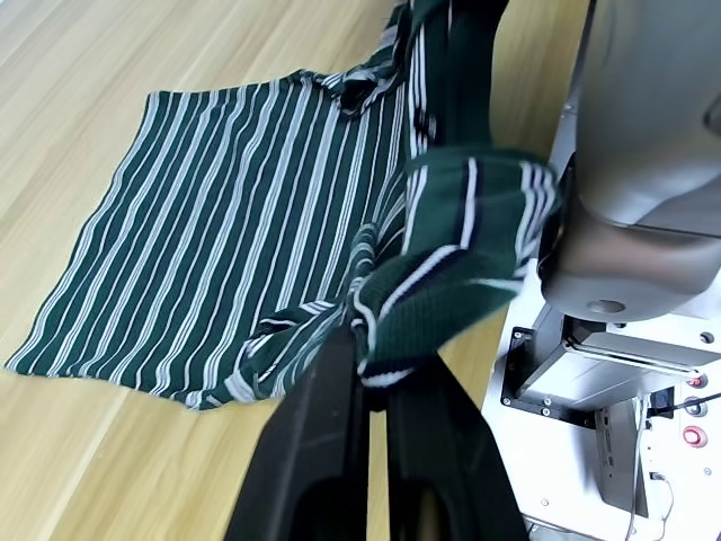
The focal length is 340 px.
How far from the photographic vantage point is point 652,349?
269 millimetres

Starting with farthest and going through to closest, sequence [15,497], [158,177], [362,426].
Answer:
[158,177]
[15,497]
[362,426]

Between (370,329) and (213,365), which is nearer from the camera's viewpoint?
(370,329)

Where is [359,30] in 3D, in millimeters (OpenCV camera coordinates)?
(-7, -273, 358)

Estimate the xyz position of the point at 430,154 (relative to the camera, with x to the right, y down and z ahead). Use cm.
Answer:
(2.0, -4.3, 10.6)

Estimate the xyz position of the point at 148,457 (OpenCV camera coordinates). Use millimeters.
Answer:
(-141, 107, 220)

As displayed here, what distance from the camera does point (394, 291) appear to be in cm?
6.8

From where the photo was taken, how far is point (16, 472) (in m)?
0.234

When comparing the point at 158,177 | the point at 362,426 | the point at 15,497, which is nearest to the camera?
the point at 362,426

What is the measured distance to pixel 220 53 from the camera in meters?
0.398

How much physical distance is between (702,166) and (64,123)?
57.6 cm

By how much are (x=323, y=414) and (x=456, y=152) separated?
0.272 ft

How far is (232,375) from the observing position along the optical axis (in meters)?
0.227

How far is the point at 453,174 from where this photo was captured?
9.3 centimetres

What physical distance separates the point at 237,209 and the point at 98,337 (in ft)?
0.479

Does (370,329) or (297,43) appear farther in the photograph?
(297,43)

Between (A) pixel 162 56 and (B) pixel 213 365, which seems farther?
(A) pixel 162 56

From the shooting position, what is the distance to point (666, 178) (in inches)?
3.48

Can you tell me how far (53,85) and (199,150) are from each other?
1.073 ft

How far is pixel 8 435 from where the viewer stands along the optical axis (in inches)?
9.73

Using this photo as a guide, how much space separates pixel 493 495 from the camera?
53 mm

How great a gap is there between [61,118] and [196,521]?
0.490 m

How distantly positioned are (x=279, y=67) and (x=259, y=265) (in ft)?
0.785
